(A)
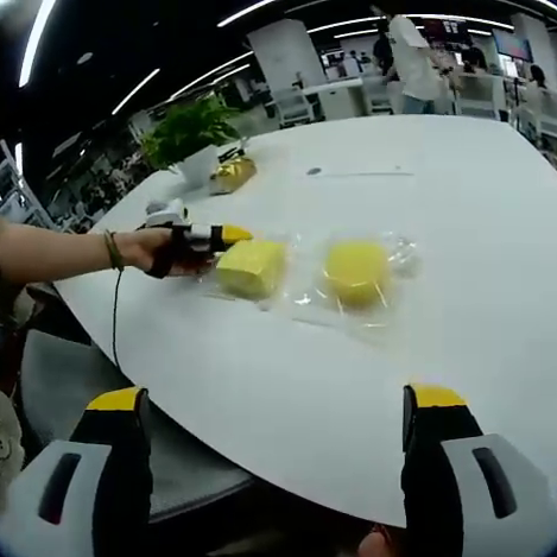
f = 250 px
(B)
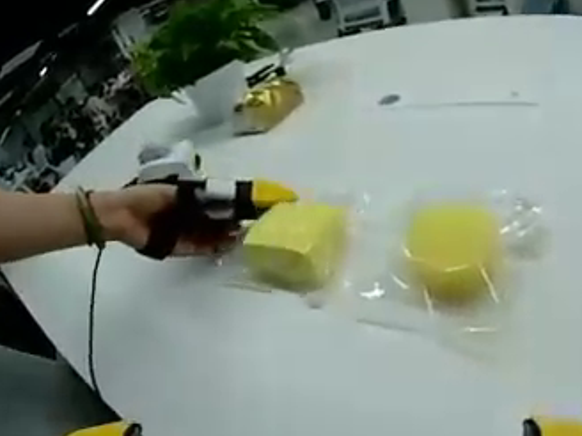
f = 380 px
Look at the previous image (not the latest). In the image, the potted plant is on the left.
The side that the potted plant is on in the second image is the left.
